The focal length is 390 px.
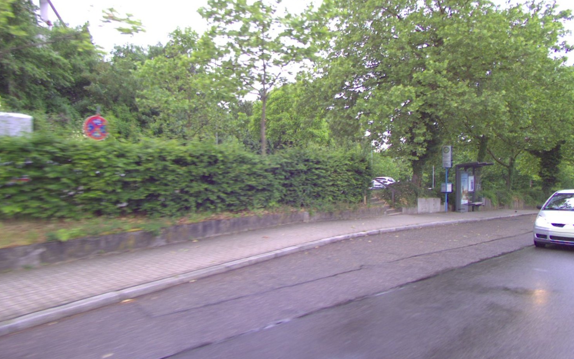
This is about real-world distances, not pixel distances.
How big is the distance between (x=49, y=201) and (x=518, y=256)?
980 cm

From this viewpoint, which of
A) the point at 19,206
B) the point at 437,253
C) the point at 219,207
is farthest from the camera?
the point at 219,207

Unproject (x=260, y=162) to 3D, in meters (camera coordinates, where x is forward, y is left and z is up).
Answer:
(11.76, 0.82, 0.50)

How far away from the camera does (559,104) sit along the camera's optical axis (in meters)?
24.6

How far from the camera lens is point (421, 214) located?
18185mm

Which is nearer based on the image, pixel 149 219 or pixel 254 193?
pixel 149 219

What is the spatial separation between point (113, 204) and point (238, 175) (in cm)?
354

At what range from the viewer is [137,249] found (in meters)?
7.37

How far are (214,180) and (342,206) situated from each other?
599 cm

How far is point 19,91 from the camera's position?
28.0 metres

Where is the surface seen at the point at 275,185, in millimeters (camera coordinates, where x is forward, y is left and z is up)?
(11916, 350, -170)

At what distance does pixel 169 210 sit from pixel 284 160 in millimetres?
4583

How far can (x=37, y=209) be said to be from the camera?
265 inches

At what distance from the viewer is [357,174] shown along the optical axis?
15798mm

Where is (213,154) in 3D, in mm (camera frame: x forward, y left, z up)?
(9935, 1915, 631)

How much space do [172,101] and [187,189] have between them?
12.2 m

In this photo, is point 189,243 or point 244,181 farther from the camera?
point 244,181

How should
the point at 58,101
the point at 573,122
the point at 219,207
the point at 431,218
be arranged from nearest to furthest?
the point at 219,207, the point at 431,218, the point at 573,122, the point at 58,101

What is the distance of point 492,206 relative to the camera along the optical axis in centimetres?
2861

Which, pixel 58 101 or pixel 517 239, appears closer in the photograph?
pixel 517 239

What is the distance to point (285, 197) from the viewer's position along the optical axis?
41.8 ft

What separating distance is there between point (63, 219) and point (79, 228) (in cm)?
97

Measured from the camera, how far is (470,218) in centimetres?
1822
